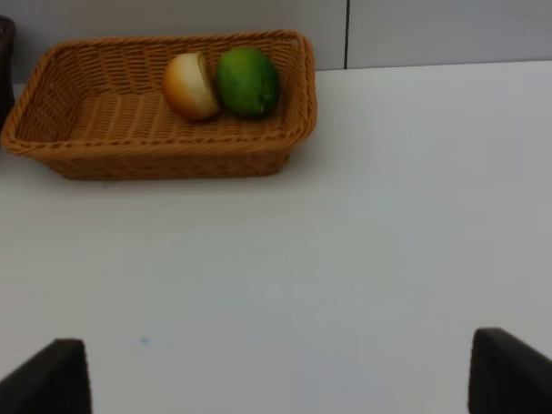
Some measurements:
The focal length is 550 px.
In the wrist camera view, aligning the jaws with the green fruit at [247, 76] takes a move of 0.6 inches left and 0.1 inches up.
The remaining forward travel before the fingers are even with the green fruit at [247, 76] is 17.2 inches.
